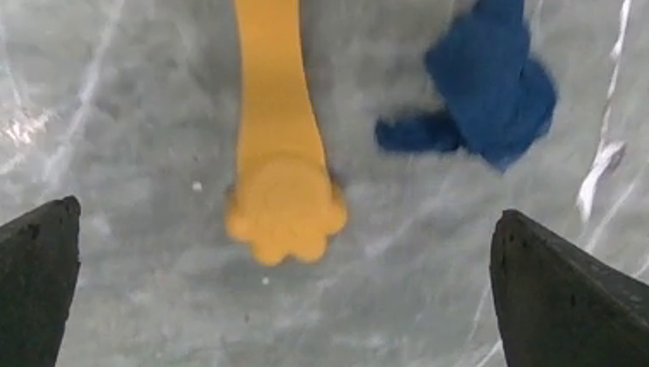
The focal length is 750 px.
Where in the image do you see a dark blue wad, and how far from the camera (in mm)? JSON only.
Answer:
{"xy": [491, 76], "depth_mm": 239}

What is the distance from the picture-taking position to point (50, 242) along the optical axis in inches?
5.27

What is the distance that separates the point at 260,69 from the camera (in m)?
0.221

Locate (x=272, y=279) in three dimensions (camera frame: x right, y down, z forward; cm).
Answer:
(-1.9, 3.4, 27.2)

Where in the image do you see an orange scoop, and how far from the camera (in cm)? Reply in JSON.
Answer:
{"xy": [272, 59], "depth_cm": 22.0}

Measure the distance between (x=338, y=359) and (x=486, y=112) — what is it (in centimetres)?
11.2

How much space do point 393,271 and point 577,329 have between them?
0.593ft

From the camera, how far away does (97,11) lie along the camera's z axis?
8.84 inches

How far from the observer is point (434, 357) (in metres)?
0.300

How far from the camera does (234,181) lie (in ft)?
0.835

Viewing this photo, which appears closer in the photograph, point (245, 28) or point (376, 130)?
point (245, 28)

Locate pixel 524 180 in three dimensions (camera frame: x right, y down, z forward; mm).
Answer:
(74, -2, 279)

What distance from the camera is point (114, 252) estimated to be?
0.836 feet

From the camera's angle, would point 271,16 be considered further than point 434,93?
No

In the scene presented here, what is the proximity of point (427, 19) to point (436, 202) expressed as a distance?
6.7 cm

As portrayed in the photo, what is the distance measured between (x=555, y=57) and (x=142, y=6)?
14.4 centimetres

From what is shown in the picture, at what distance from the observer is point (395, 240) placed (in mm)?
276

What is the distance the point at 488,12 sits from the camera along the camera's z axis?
0.240 metres

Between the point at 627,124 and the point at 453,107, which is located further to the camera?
the point at 627,124
